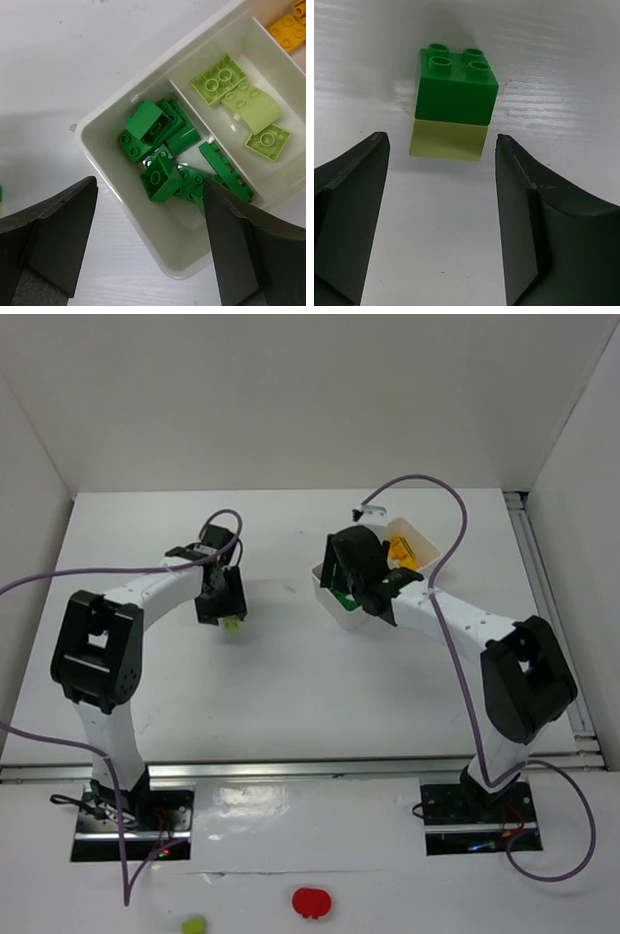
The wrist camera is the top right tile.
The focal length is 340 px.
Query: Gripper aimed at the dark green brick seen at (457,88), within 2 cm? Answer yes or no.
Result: No.
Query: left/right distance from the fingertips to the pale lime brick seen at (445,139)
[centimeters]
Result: 0.5 cm to the right.
